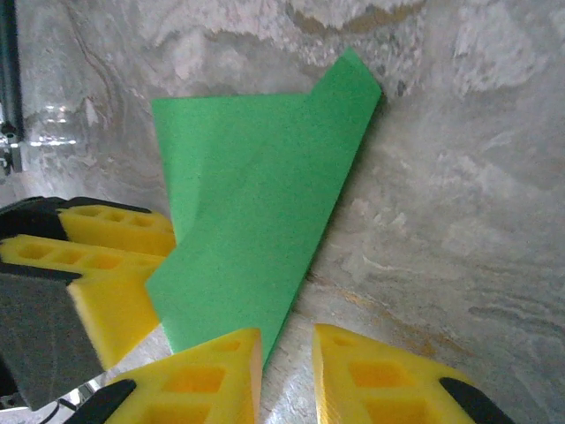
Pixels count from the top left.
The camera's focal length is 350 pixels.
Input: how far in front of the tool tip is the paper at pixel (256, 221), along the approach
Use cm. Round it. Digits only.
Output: 3
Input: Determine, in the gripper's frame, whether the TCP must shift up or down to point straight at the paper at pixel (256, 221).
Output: up
